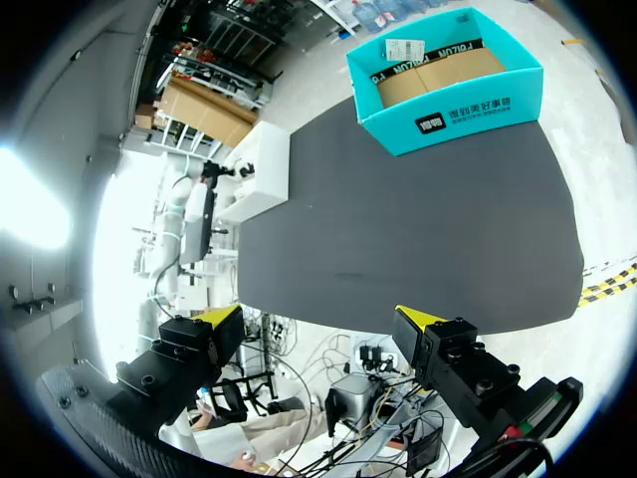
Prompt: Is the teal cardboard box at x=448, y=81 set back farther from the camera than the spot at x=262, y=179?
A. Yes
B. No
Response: B

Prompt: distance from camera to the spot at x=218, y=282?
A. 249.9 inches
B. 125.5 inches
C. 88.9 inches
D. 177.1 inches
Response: B

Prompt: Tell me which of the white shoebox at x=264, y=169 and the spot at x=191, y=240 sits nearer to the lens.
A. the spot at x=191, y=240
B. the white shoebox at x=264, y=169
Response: B

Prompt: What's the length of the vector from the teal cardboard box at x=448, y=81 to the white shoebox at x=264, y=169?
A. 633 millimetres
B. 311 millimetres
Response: A

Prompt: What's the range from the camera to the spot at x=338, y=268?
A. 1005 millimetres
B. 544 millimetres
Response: B

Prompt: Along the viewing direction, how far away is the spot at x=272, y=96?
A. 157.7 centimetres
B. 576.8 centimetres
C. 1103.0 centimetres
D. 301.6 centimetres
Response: D

